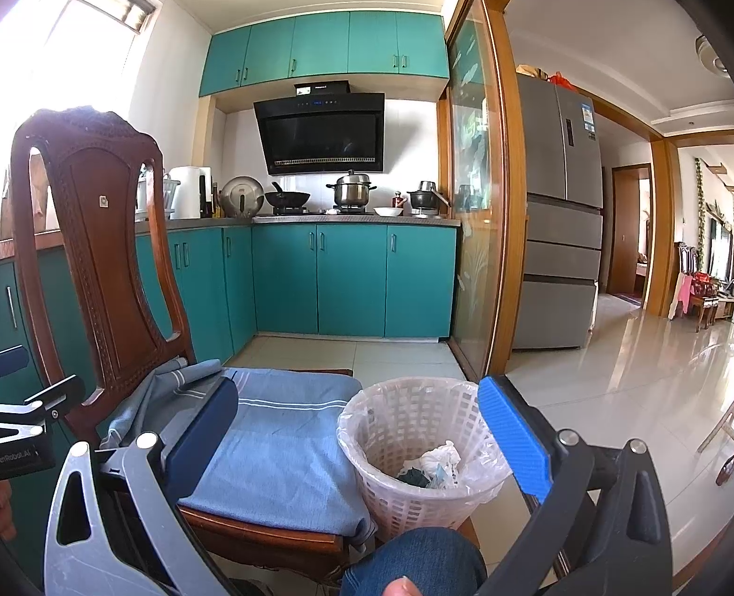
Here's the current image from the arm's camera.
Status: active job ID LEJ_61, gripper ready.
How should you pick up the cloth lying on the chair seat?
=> Pinch a loose fold and lift gently
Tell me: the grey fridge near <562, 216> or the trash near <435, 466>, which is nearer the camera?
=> trash
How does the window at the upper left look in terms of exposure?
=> Overexposed, washed out white
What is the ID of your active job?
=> LEJ_61
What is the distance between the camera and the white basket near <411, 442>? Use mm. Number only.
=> 513
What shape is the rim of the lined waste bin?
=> Round
